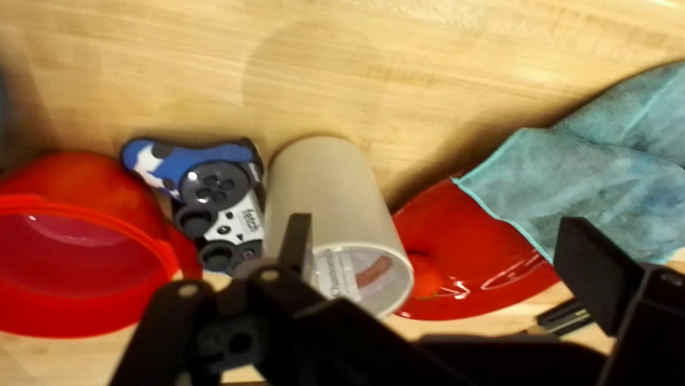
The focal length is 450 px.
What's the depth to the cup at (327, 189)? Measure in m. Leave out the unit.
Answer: 0.294
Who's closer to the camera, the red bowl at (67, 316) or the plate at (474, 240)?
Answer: red bowl
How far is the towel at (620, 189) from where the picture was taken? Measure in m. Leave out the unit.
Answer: 0.389
